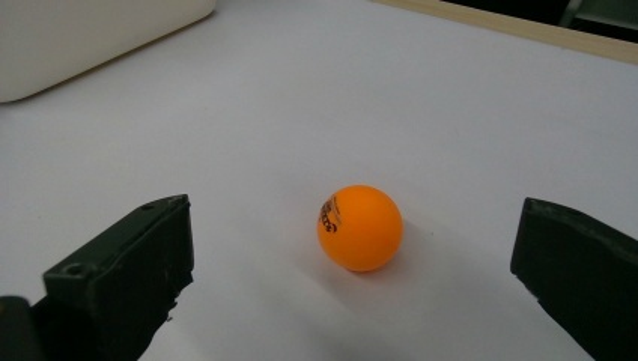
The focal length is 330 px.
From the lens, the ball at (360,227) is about 13.7 centimeters away.
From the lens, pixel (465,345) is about 13.4 centimeters away.
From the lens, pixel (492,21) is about 32.3 centimeters away.
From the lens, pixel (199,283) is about 16.0 centimeters away.
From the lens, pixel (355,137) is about 22.2 centimeters away.
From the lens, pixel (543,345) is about 13.2 centimeters away.
